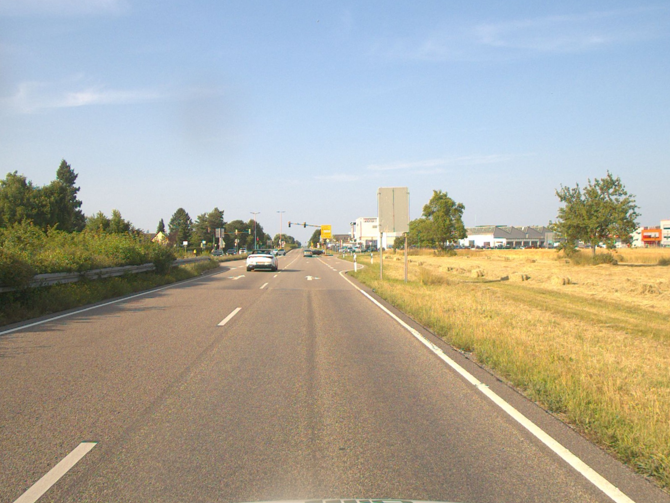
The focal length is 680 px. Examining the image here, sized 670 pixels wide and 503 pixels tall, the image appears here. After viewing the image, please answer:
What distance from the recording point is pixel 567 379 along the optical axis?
305 inches

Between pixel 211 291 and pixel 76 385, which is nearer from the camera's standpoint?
pixel 76 385

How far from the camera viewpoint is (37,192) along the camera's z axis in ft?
233

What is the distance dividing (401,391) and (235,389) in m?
1.81

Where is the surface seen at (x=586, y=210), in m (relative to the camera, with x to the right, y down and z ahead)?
(18.14, -2.83, 49.37)

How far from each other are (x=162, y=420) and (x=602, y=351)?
7.56 meters

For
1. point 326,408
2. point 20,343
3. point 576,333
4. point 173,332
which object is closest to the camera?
point 326,408

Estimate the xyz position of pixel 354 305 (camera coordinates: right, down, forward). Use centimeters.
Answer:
(52, 138, 1827)

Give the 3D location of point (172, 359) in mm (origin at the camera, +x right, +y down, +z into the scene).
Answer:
(-2227, 1403, 9252)

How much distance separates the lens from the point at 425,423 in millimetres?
6026

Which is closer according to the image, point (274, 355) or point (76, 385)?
point (76, 385)

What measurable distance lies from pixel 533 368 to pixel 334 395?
2789 mm

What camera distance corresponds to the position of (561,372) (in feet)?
27.3

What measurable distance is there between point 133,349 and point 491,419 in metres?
5.84

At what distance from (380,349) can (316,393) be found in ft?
11.0

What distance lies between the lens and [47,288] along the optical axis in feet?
55.7

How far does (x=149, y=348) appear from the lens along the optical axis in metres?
10.2

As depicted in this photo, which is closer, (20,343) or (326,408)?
(326,408)

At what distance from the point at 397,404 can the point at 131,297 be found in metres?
14.9

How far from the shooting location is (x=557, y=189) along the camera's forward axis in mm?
50956

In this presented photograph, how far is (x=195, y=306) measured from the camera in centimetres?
1745

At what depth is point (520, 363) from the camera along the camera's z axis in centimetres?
870

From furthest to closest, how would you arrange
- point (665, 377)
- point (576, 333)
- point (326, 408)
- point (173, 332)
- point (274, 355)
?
point (576, 333) → point (173, 332) → point (274, 355) → point (665, 377) → point (326, 408)
